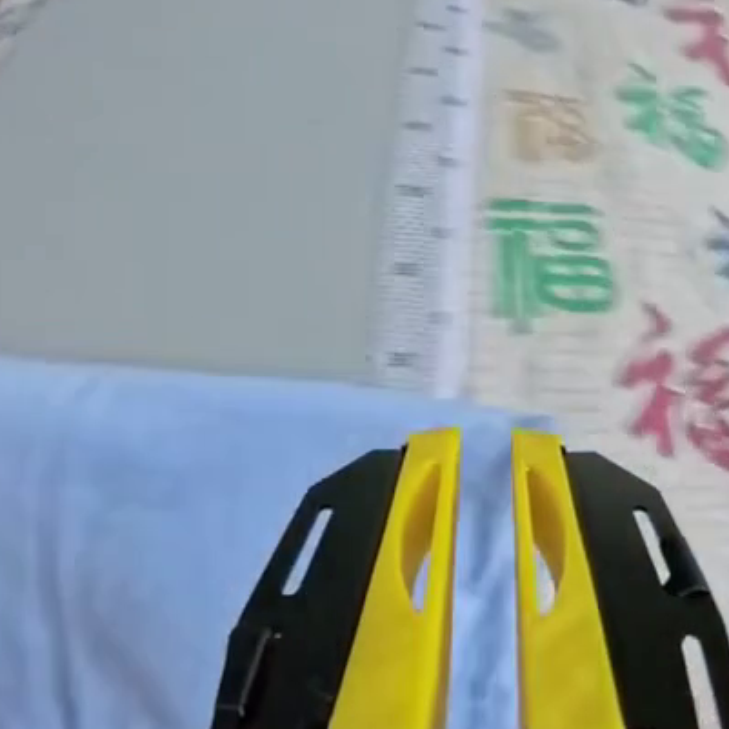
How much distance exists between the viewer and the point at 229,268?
43.6 centimetres

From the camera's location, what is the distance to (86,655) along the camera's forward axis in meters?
0.310

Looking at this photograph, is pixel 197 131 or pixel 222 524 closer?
pixel 222 524

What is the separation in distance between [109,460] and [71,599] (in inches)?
4.05

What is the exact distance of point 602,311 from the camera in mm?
411

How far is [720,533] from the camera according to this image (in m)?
0.341

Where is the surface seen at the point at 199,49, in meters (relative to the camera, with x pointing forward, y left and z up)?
(0.536, 0.202, 0.357)

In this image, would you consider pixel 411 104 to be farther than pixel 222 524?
Yes

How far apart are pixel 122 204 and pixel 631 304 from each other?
0.478 m

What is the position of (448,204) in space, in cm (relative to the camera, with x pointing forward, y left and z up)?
(44.7, -6.9, 14.3)

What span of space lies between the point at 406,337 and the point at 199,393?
0.527ft

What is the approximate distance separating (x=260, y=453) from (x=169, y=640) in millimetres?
143

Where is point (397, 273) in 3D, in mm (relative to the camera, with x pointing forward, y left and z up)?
(425, -25, 75)

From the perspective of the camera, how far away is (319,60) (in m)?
0.512

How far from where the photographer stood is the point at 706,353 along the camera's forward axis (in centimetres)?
38.9

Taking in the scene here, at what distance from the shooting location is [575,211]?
444 millimetres

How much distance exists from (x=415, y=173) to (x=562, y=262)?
15.4 cm

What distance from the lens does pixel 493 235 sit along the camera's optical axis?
44.4cm

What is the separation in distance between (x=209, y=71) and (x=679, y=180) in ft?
1.654

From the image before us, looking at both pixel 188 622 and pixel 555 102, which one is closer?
pixel 188 622

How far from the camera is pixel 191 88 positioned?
1.688ft
